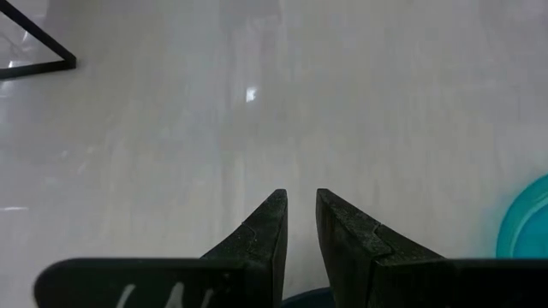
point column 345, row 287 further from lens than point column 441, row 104 no
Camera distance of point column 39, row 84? roughly 25.6 cm
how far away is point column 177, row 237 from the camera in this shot roughly 19.5 cm
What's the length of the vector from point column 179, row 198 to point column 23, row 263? roughly 12.0 cm
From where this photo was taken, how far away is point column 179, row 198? roughly 20.5 cm
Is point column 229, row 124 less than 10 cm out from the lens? no
